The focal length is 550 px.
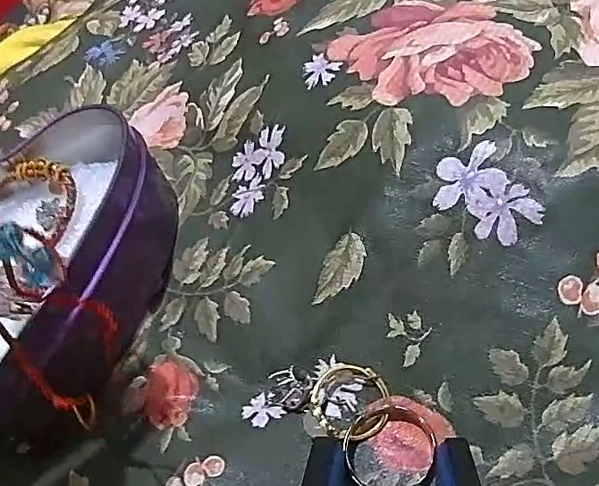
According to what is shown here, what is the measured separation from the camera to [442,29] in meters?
0.16

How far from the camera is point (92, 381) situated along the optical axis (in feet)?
0.45

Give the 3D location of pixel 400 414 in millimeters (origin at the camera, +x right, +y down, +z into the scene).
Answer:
(22, 39, 119)

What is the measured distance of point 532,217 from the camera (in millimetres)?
118

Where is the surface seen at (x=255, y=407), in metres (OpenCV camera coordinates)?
(-0.011, 0.039, 0.129)

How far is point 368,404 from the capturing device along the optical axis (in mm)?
123

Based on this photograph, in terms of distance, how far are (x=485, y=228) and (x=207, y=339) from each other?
7.6 cm

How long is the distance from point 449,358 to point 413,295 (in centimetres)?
1.7

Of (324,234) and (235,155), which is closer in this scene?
(324,234)

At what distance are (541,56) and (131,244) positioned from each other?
12.6 centimetres

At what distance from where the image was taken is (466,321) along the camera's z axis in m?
0.12

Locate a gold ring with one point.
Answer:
[389,459]

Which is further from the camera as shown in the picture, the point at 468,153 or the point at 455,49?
the point at 455,49

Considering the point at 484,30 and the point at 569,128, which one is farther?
the point at 484,30

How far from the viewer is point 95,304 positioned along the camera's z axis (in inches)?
5.21

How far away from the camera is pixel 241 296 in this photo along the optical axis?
145 millimetres

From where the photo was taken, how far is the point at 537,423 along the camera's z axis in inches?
4.26

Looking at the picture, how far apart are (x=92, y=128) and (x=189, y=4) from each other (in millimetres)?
112
